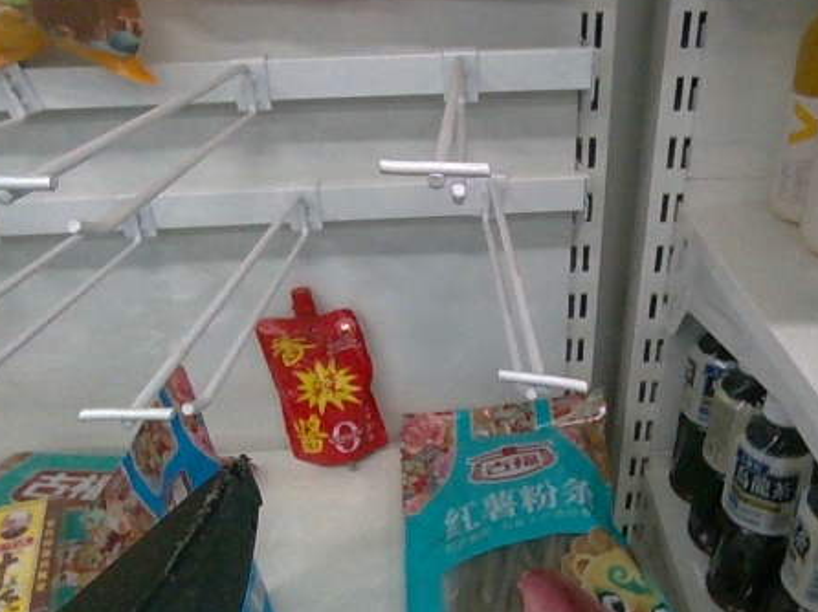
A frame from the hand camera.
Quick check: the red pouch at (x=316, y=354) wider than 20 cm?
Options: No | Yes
No
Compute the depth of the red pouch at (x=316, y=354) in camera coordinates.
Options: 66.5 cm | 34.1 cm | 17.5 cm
66.5 cm
